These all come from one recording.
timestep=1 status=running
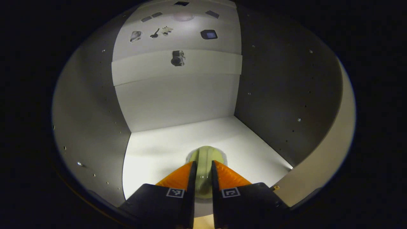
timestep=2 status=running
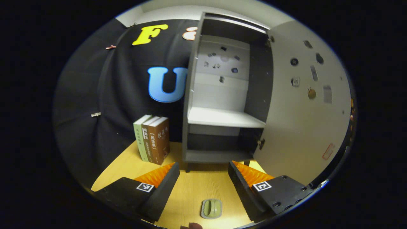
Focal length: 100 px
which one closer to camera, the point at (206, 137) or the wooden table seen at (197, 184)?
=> the wooden table seen at (197, 184)
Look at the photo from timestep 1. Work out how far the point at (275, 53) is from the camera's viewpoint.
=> approximately 138 mm
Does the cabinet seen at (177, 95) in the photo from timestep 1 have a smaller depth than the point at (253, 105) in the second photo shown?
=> yes
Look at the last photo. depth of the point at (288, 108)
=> approximately 256 mm
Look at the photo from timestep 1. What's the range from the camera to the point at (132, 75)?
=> approximately 183 mm
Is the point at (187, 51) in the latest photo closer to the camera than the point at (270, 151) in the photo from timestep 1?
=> no
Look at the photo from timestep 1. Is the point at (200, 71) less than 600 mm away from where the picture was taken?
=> yes
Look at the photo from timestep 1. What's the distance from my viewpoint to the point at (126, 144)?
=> approximately 202 mm
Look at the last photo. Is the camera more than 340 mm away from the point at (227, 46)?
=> yes
